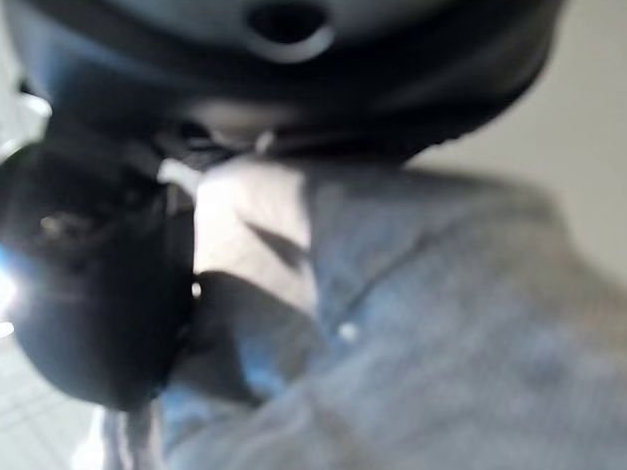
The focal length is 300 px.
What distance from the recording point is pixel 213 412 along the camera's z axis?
0.212ft

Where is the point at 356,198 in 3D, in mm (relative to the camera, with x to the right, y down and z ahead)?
(11, -9, 75)

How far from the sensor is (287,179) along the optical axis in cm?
8.2

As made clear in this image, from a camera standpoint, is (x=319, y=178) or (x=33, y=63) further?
(x=319, y=178)

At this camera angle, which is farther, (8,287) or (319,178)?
(319,178)

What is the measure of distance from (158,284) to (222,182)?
0.110ft

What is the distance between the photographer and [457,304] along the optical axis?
6.2cm

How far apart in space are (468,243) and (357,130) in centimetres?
3.5

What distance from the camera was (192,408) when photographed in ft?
0.21

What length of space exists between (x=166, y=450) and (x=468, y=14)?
0.10 meters

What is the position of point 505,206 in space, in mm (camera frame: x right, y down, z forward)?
(46, -7, 74)

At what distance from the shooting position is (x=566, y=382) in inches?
2.02

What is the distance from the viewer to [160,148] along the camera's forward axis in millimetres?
64

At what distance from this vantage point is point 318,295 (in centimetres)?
7.0

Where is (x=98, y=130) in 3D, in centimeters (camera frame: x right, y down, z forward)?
(-4.0, -1.9, 5.6)

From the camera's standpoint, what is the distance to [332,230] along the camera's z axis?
0.07 meters

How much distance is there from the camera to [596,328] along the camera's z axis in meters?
0.06

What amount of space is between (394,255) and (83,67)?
65mm

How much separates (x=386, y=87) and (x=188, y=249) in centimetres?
5.4
